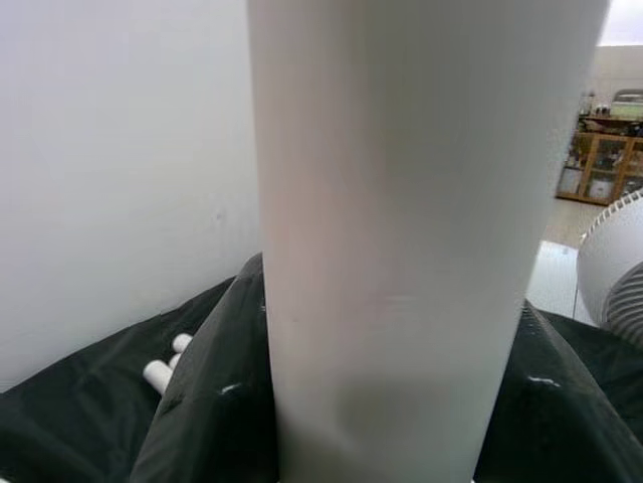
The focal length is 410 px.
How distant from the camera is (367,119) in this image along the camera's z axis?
2.01 inches

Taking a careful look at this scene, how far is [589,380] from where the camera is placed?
0.198ft

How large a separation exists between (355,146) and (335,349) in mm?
27

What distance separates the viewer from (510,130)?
0.052 m

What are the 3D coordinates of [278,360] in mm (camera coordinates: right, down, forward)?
(-7, 18, 60)

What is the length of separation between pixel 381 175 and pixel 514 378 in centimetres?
3.6

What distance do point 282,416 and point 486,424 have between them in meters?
0.031

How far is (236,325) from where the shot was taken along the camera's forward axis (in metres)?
0.066

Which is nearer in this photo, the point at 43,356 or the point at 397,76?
the point at 397,76

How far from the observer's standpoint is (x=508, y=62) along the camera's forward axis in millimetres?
49

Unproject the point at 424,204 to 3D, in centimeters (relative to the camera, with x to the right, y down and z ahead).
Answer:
(1.3, -0.5, 5.4)

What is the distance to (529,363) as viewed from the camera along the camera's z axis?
6.0 cm

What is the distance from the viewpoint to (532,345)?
0.063m

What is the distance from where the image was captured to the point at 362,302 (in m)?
0.053

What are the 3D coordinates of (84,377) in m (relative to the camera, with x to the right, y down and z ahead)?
(-0.324, 0.185, 0.542)

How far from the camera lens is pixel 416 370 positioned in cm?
5.4

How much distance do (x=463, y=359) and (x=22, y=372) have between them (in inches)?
24.58

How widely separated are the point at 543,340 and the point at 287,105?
53 mm

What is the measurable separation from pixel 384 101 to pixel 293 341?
3.4 centimetres

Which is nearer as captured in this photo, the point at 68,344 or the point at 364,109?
the point at 364,109
